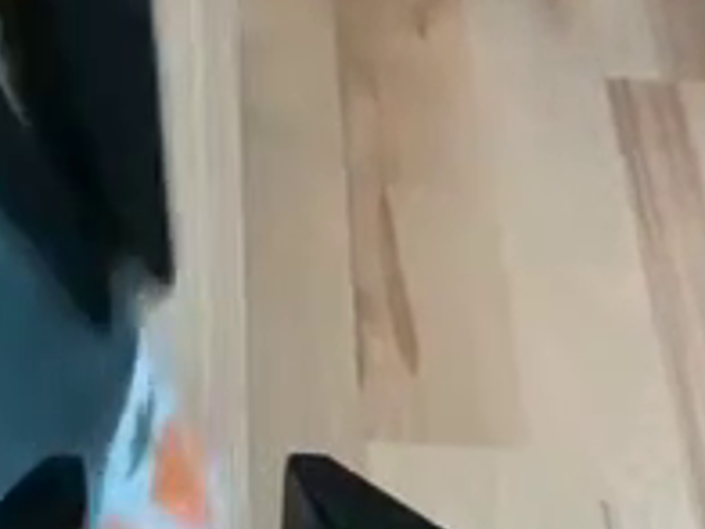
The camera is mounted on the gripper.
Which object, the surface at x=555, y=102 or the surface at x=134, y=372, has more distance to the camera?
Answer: surface at x=555, y=102
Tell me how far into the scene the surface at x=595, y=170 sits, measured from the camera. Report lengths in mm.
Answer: 417
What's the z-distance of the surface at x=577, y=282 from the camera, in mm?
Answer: 391
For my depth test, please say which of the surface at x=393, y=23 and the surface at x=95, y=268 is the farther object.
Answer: surface at x=393, y=23
